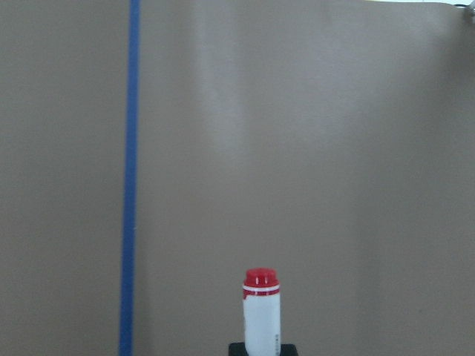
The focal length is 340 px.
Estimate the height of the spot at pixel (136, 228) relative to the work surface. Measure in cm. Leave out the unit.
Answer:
0.0
